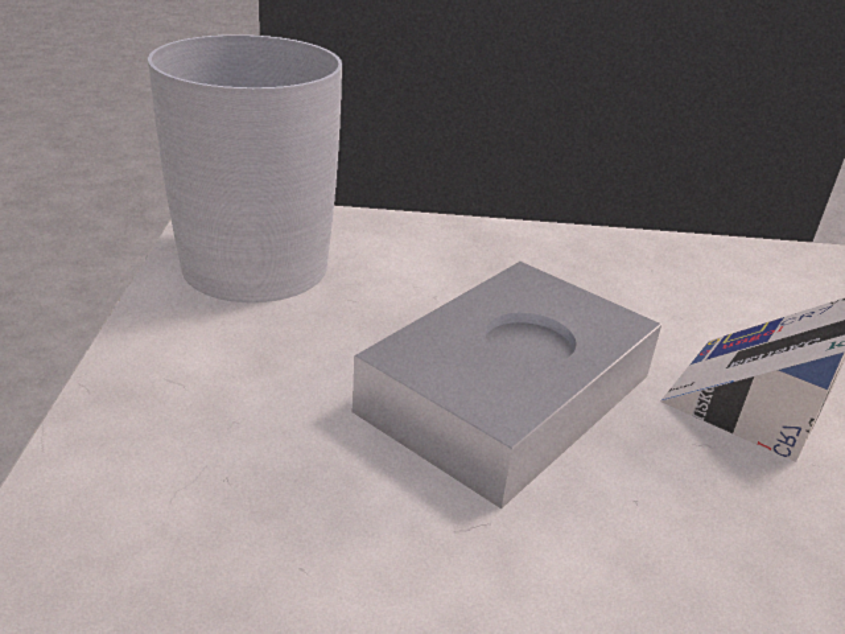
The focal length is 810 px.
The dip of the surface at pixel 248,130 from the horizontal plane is 89°.
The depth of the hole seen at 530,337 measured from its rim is 0.2 inches.
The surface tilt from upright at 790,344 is 47°.
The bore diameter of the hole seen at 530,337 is 1.6 inches.
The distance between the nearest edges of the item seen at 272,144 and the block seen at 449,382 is 3.4 inches.
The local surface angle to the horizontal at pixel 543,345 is 0°.
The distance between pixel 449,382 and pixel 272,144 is 5.6 inches.
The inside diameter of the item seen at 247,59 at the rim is 3.5 inches.
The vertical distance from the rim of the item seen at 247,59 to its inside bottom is 4.4 inches.
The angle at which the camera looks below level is 33°.
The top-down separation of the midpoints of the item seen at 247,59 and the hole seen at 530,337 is 6.8 inches.
